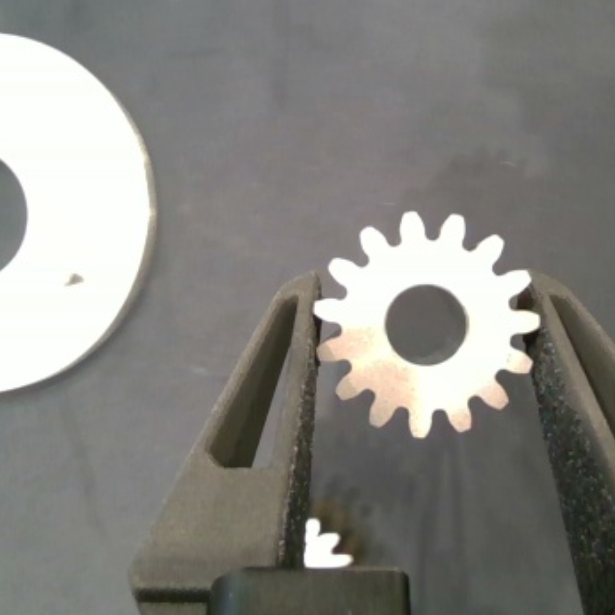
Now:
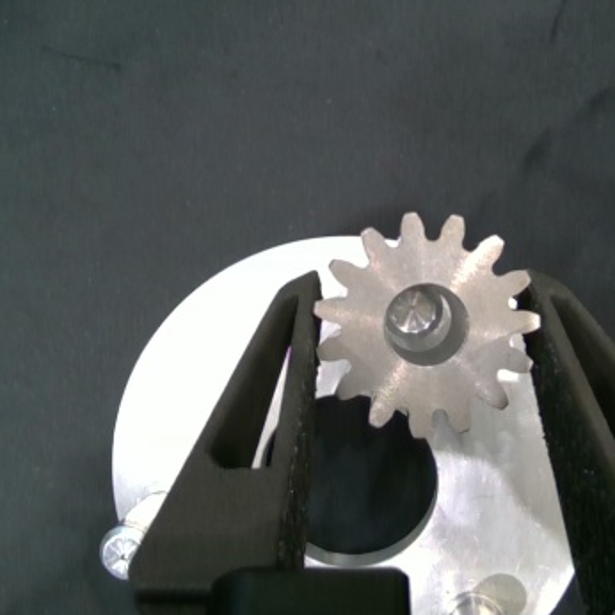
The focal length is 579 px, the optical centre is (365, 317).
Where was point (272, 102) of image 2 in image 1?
out of view
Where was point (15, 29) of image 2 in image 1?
out of view
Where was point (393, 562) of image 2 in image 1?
[22, 258]
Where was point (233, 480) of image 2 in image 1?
on the gripper
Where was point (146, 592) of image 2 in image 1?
on the gripper
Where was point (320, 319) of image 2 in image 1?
on the gripper
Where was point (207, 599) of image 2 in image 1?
on the gripper
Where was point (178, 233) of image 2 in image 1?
out of view
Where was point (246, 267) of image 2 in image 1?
out of view
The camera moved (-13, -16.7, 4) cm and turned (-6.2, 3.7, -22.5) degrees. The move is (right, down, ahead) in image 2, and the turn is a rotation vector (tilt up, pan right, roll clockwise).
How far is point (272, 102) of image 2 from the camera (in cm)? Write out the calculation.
In image 1: out of view, so can't triangulate
Depth by eye ≈ 16.3 cm
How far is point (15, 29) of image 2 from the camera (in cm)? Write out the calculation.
In image 1: out of view, so can't triangulate
Depth by eye ≈ 16.5 cm
